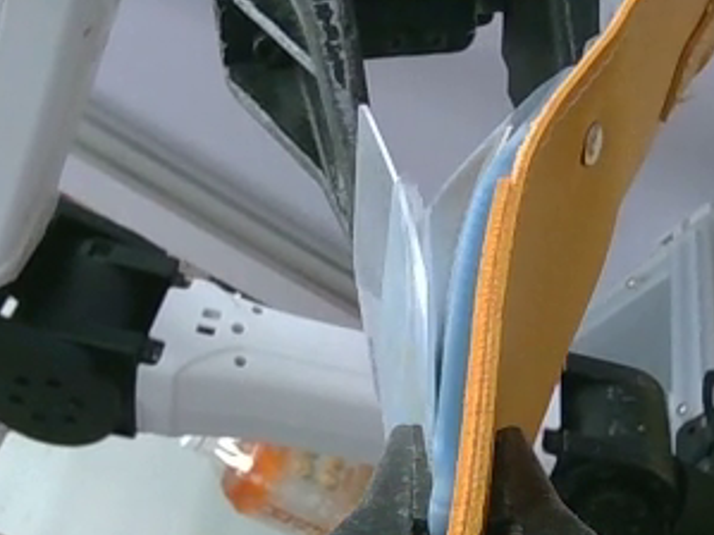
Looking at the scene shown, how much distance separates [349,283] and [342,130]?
635 mm

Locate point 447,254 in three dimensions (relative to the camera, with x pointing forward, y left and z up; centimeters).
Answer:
(11.9, -1.2, 0.2)

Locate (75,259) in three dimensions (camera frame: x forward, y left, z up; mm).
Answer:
(443, 126, 3)

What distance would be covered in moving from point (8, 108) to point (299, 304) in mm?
473

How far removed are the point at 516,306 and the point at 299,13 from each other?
82mm

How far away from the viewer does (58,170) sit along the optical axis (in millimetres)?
396

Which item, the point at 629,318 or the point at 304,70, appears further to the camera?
the point at 629,318

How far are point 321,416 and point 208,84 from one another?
0.356m

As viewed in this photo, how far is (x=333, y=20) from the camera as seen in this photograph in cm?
17.1

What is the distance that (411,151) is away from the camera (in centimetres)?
72.8

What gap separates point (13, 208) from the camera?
39.0 centimetres

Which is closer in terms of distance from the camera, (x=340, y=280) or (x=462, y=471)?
(x=462, y=471)

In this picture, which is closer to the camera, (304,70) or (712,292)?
(304,70)

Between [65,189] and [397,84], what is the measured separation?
0.280m

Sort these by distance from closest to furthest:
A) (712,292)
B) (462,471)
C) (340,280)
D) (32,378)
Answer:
(462,471), (32,378), (712,292), (340,280)

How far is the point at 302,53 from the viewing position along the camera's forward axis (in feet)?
0.642

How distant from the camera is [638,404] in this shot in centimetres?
45.6

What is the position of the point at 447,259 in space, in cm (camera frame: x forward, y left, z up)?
(11.8, -1.2, 0.1)

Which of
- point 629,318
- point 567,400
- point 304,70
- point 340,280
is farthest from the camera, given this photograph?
point 340,280

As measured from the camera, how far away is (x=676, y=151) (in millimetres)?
674

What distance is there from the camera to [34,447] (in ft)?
8.925

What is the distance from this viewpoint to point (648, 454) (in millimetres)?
435

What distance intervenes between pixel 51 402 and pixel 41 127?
0.131m
